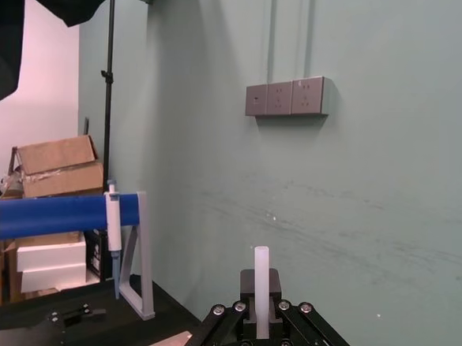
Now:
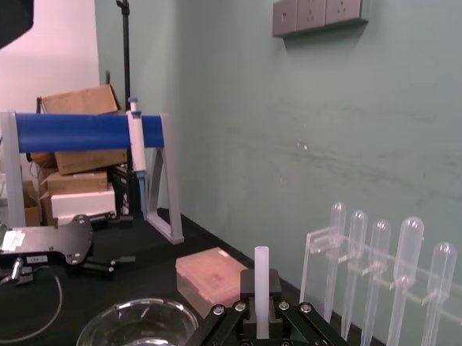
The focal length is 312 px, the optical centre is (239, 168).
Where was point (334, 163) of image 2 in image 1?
[300, 237]
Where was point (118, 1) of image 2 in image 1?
[102, 71]
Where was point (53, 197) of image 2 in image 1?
[19, 249]
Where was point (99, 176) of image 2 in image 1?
hidden
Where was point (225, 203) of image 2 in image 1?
[198, 263]
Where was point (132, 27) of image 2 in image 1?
[114, 82]
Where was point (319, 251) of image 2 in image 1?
out of view
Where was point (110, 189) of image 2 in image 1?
[82, 240]
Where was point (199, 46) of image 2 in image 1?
[178, 110]
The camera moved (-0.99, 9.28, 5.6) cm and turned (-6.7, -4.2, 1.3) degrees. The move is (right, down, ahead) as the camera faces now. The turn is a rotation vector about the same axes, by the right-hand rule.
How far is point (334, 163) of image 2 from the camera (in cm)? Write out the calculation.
Same point in image 1: (300, 237)
Lens distortion: small
Corrected for the turn = (300, 237) rotated by (6.7, 4.2, -1.3) degrees = (324, 199)
Shift in y = 199 - 163 = 36 px
Pixels from centre = 199 - 168 = 31 px
Depth = (focal length · move down - pixels from centre · move ahead) / shift = (312 · 9.28 - 31 · 5.6) / 36 = (2895.36 - 173.6) / 36 = 2721.76 / 36 = 75.6 cm
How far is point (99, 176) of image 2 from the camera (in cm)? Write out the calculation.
Same point in image 1: hidden, so can't triangulate
Depth by eye ≈ 170.8 cm
